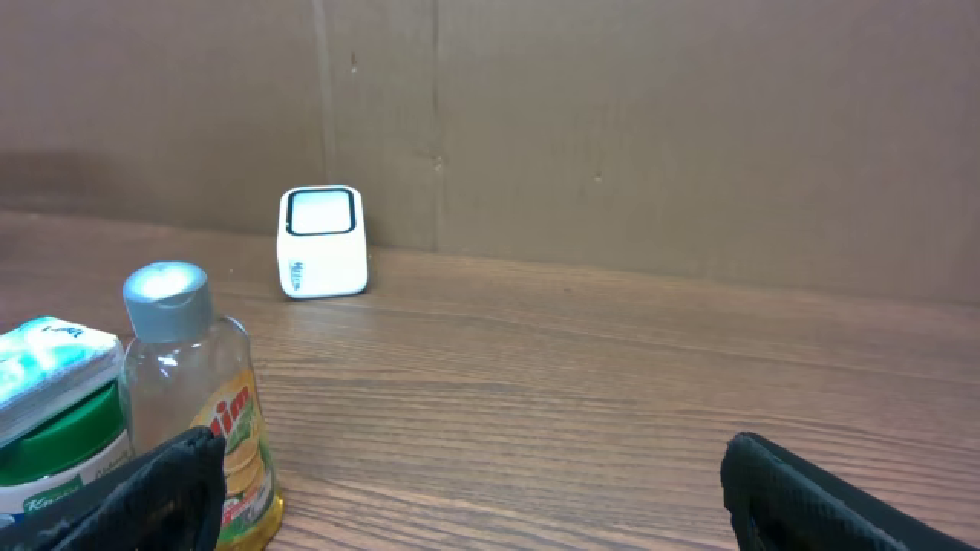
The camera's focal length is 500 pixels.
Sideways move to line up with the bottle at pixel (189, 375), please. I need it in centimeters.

12.9 centimeters to the left

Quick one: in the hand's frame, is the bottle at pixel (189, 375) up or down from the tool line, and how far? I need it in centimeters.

5.8 centimeters down

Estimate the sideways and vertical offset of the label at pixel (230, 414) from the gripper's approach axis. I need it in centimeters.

11.9 centimeters to the left, 8.4 centimeters down

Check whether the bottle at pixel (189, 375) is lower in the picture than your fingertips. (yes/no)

no

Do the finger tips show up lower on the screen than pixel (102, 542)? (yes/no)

no

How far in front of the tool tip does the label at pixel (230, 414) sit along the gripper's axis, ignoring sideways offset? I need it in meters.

about 0.109 meters

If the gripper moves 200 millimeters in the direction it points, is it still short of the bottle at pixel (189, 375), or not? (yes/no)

no

